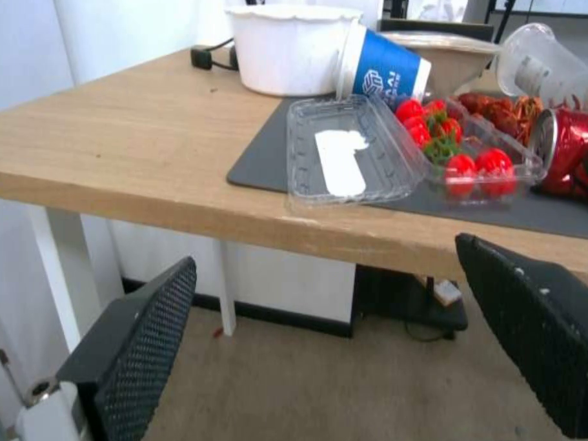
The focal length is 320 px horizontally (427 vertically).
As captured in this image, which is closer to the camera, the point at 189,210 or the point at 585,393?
the point at 585,393

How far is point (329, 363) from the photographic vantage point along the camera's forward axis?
105.7 cm

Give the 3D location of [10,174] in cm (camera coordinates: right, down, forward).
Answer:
(-25.1, -3.1, 27.8)

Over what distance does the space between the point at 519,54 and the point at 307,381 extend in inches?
33.31

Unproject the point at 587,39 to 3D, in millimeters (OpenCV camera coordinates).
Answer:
(2272, -1053, 2393)

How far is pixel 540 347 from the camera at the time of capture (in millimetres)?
78

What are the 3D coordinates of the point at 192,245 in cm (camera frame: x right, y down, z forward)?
(-36.5, 7.1, 113.3)

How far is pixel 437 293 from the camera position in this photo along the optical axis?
1174mm

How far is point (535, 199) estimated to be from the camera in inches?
10.40

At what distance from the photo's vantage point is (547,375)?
0.251ft

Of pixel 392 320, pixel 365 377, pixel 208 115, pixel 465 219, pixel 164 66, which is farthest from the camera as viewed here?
pixel 392 320

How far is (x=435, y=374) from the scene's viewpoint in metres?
1.040

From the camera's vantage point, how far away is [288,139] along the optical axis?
1.109 feet

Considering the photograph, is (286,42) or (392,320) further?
(392,320)

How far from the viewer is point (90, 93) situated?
1.580 feet

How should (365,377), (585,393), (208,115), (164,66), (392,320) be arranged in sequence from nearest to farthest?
(585,393)
(208,115)
(164,66)
(365,377)
(392,320)

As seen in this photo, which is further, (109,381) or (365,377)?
(365,377)

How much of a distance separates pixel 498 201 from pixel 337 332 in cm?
94.3

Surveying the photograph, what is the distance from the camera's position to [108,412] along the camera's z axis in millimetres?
71

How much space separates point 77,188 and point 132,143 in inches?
3.35

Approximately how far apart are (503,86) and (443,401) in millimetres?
758

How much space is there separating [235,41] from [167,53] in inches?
19.31

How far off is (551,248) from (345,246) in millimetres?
144
